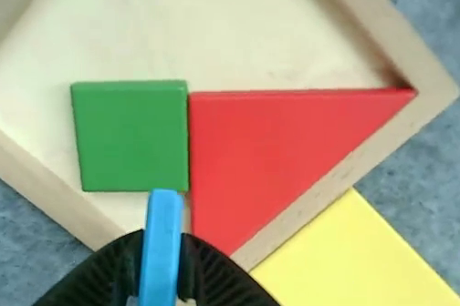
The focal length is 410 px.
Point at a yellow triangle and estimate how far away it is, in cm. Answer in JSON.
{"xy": [348, 261], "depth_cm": 14.3}
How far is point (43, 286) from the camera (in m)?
0.16
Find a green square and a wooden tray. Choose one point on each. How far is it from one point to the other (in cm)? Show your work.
Green square: at (131, 122), depth ≈ 12.6 cm
Wooden tray: at (214, 17), depth ≈ 12.4 cm
Offset in the image plane ≈ 4.0 cm
Depth offset = 12.6 - 12.4 = 0.2 cm
Straight-line distance = √(offset in the image plane² + depth offset²) = √(4.0² + 0.2²) = 4.0 cm
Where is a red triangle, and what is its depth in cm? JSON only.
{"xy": [263, 145], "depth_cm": 12.9}
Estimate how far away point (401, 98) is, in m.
0.12
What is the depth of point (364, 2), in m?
0.12
